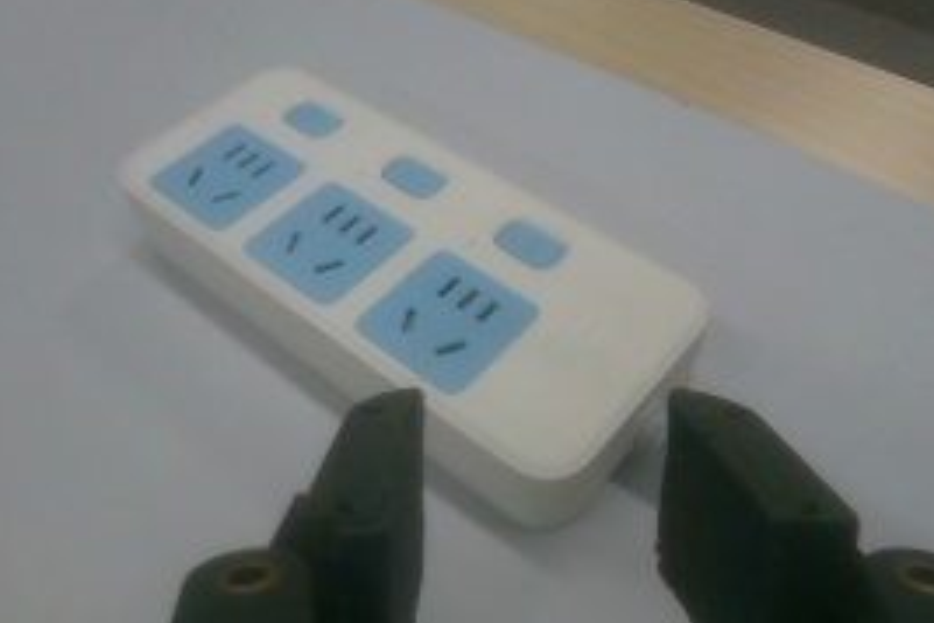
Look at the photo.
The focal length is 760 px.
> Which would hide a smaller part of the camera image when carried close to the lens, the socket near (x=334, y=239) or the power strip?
The socket.
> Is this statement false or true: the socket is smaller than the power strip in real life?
True.
